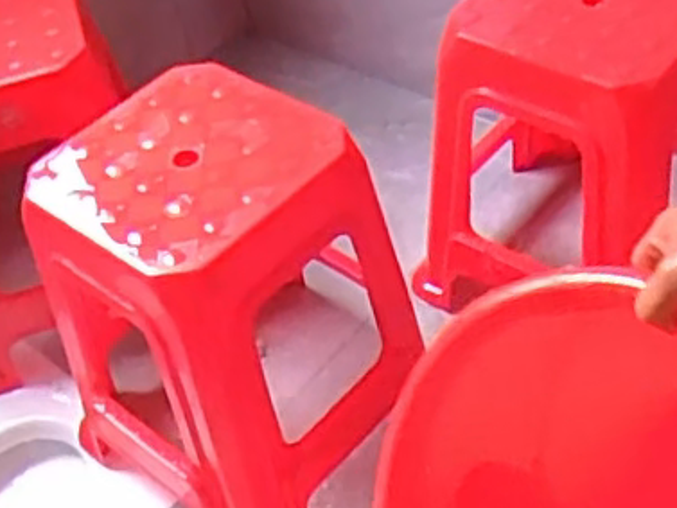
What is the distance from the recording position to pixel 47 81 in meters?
1.340

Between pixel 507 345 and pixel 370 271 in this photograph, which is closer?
pixel 507 345

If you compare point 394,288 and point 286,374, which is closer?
point 394,288

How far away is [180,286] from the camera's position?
1070 mm

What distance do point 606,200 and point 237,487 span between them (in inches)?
23.09

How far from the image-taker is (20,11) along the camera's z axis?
1440 millimetres

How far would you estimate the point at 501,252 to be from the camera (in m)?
1.477

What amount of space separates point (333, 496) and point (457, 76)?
0.578 meters

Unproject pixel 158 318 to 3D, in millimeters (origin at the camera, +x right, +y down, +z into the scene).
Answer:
(-192, 69, 1113)

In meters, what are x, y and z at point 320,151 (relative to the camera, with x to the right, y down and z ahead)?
(-0.019, -0.112, 1.121)

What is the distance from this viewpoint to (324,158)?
1108 millimetres

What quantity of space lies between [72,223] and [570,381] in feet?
1.982

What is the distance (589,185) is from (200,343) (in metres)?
0.525

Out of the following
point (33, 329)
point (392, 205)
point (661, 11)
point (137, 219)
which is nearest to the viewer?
point (137, 219)

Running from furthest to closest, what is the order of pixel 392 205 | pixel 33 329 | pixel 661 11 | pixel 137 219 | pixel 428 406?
pixel 392 205 > pixel 33 329 > pixel 661 11 > pixel 137 219 > pixel 428 406

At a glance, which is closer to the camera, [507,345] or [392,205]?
[507,345]

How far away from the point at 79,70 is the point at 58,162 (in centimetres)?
20.4

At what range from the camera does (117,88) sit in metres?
1.380

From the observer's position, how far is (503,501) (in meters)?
0.725

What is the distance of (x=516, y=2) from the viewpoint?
1.306 metres

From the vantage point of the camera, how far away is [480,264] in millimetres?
1504

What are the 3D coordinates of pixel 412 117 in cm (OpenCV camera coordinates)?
(14.4, -26.5, 197.4)

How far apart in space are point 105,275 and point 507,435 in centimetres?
54.3
